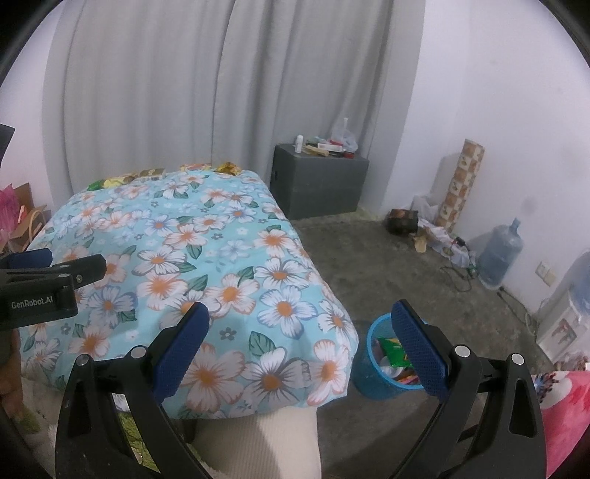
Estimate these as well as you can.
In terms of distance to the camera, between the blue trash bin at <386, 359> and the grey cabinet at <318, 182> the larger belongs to the grey cabinet.
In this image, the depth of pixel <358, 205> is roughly 1.66 m.
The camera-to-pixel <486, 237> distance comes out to 1.22 m.
